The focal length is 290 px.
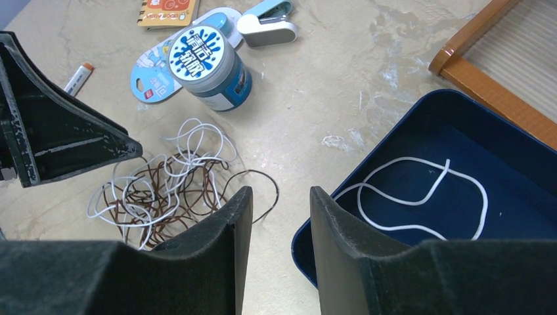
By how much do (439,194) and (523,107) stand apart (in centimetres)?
9.7

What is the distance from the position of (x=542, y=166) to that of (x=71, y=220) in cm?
48.4

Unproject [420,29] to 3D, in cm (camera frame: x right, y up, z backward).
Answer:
(14.2, 13.9, -29.5)

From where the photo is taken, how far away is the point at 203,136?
12.93 inches

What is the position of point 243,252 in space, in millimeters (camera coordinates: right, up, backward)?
(-15, -35, -109)

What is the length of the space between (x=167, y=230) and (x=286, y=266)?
0.455ft

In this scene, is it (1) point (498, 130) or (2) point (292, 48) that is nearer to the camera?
(1) point (498, 130)

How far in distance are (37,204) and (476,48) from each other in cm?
54.3

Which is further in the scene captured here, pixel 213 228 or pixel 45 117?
pixel 45 117

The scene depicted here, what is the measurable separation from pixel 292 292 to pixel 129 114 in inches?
11.49

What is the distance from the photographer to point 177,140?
336 mm

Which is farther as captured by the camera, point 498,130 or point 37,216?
point 37,216

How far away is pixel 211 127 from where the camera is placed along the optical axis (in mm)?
328

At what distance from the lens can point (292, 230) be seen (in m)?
0.281

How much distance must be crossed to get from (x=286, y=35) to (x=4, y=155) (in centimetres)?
26.9

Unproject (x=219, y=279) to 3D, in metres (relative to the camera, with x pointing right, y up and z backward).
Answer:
(-0.016, -0.029, -0.070)

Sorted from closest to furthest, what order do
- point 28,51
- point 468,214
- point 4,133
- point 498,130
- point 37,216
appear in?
1. point 4,133
2. point 498,130
3. point 468,214
4. point 37,216
5. point 28,51

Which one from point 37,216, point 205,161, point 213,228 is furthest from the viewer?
point 37,216

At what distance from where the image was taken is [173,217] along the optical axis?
1.033 ft

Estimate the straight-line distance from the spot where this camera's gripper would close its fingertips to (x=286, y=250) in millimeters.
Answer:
147

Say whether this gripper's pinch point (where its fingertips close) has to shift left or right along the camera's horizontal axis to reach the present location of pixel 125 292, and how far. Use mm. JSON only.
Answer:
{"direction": "left", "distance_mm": 18}

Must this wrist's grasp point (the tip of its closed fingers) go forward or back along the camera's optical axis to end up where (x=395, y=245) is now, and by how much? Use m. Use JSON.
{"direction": "back", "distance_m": 0.079}

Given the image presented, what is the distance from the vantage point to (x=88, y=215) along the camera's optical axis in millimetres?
344

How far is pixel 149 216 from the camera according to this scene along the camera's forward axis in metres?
0.320

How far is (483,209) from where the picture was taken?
24.3cm

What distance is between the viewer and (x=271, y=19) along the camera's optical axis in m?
0.313

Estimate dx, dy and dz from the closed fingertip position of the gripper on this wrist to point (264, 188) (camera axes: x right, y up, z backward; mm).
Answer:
(-19, -12, -148)
